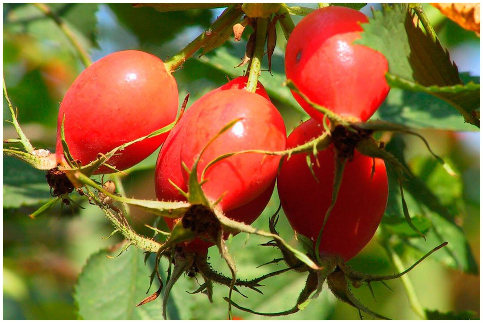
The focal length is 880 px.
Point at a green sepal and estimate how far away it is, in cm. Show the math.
Location: (141, 203)
Edge pixels: (76, 177), (183, 214)
Span in pixels = √((183 - 76)² + (214 - 177)²) = 113 px
Physical span ≈ 1.4 cm
Distance from the camera = focal length · physical span / span in pixels = 880 · 1.4 / 113 = 10.9 cm
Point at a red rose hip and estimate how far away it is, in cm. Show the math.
Location: (319, 196)
Edge pixels: (288, 138), (368, 241)
Span in pixels = √((368 - 288)² + (241 - 138)²) = 130 px
Physical span ≈ 1.8 cm
Distance from the camera = focal length · physical span / span in pixels = 880 · 1.8 / 130 = 12.2 cm
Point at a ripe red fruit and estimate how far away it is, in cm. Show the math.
Location: (233, 167)
Edge pixels: (187, 247), (261, 88)
Span in pixels = √((261 - 187)² + (247 - 88)²) = 175 px
Physical span ≈ 2.2 cm
Distance from the camera = focal length · physical span / span in pixels = 880 · 2.2 / 175 = 11.1 cm
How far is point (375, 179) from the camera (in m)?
0.118
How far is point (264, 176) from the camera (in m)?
0.111
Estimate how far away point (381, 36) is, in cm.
10.9
